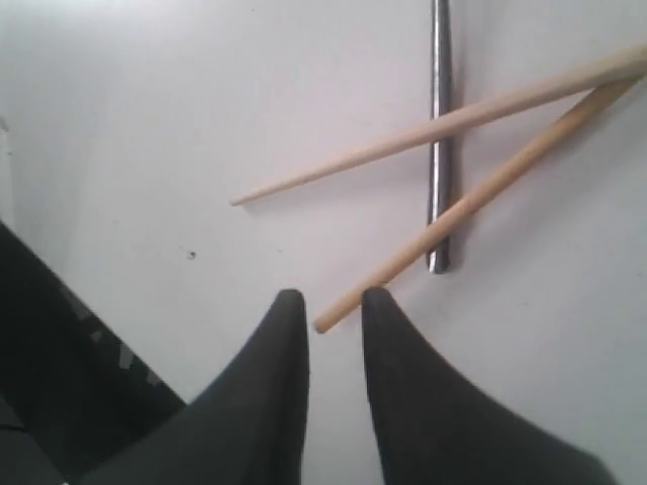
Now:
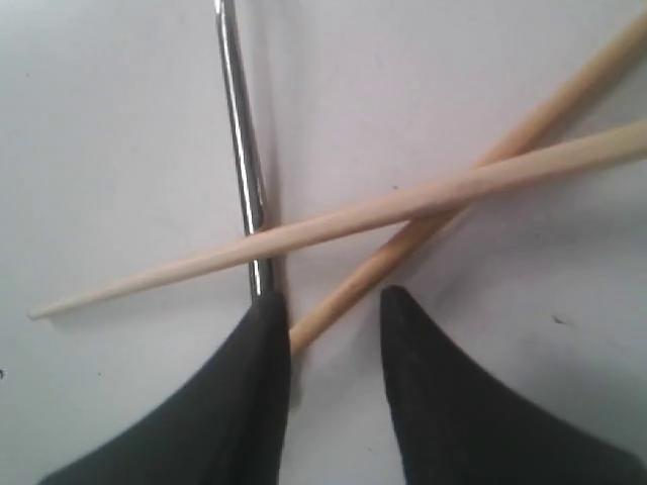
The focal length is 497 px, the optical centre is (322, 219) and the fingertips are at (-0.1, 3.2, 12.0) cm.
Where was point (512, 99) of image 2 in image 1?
out of view
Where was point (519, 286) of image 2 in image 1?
out of view
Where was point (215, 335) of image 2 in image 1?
[380, 223]
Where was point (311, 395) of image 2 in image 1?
[473, 259]
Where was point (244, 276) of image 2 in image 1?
[424, 158]
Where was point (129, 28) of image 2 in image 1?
out of view
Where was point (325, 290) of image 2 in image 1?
[495, 166]
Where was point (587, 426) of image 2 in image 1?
out of view
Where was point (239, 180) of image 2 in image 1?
[432, 71]
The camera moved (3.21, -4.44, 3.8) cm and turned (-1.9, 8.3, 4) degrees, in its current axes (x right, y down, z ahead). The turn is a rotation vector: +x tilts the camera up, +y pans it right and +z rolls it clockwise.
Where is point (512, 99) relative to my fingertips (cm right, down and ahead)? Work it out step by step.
In image 1: out of view, so can't triangulate
Estimated depth ≈ 12.2 cm
Right of the camera = (x - centre x) * depth / focal length = (512 - 322) * 12.2 / 497 = 4.7 cm
Down from the camera = (y - centre y) * depth / focal length = (99 - 219) * 12.2 / 497 = -2.9 cm
Offset = (right, down, depth) - fingertips = (4.7, -2.9, 12.2) - (-0.1, 3.2, 12.0) = (4.8, -6.1, 0.2) cm
Between the fingers? no
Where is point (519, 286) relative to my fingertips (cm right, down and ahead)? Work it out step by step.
In image 1: out of view, so can't triangulate
Estimated depth ≈ 12.5 cm
Right of the camera = (x - centre x) * depth / focal length = (519 - 322) * 12.5 / 497 = 5.0 cm
Down from the camera = (y - centre y) * depth / focal length = (286 - 219) * 12.5 / 497 = 1.7 cm
Offset = (right, down, depth) - fingertips = (5.0, 1.7, 12.5) - (-0.1, 3.2, 12.0) = (5.1, -1.5, 0.5) cm
Between the fingers? maybe
